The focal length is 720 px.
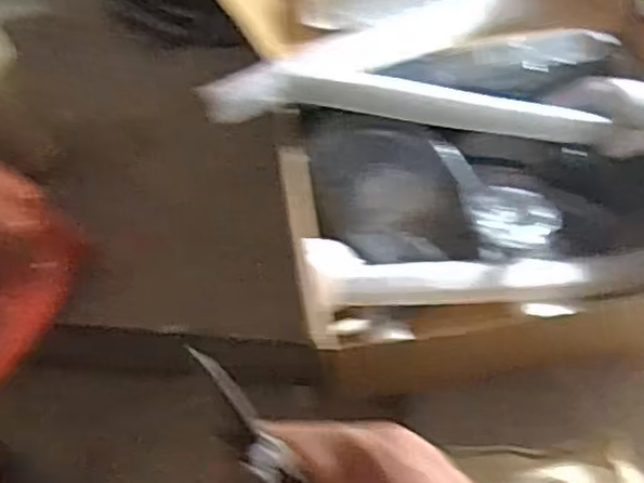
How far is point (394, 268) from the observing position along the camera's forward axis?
610 millimetres

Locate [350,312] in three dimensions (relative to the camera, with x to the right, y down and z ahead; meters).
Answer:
(0.024, 0.059, 0.594)

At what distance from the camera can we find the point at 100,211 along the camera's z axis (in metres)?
0.712

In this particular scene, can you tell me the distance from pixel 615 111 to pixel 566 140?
0.168ft

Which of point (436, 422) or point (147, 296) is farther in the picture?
point (147, 296)

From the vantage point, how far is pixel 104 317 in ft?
2.194

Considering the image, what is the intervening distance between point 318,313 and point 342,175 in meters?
0.135

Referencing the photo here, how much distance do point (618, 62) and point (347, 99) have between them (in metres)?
0.268

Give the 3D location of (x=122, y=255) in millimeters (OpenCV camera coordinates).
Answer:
(-183, 13, 699)

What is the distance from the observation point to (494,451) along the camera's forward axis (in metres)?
0.558

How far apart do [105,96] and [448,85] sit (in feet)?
1.253

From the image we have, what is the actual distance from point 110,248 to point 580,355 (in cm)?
44.0

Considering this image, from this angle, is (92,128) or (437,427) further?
(92,128)

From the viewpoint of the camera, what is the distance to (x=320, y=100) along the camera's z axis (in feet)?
2.125

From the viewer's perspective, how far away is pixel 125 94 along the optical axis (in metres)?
0.823

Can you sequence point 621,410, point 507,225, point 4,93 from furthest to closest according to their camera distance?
1. point 4,93
2. point 507,225
3. point 621,410

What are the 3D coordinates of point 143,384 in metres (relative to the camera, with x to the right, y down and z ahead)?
(-0.180, 0.147, 0.759)

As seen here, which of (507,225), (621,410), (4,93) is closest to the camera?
(621,410)

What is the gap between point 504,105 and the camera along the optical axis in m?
0.664

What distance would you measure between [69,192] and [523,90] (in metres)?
0.442

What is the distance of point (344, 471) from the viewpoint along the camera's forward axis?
176 mm

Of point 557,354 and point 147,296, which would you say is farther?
point 147,296

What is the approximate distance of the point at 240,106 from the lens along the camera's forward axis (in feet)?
2.176
